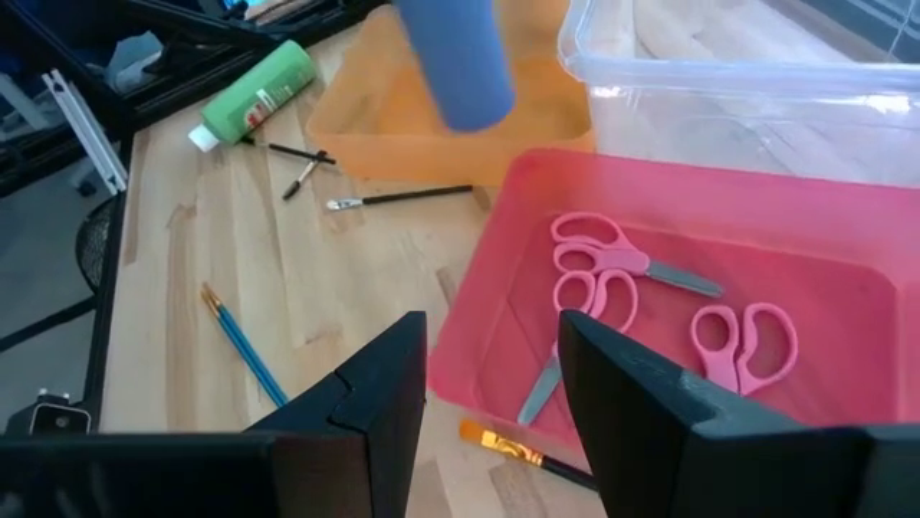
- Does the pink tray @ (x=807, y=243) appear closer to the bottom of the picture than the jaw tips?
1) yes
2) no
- 2)
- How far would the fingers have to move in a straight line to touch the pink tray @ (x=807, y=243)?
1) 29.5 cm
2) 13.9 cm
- 1)
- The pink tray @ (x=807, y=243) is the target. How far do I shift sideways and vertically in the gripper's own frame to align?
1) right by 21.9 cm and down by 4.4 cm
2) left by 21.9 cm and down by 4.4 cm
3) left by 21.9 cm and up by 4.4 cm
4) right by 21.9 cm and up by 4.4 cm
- 1)
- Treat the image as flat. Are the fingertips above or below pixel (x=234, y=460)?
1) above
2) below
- 1)
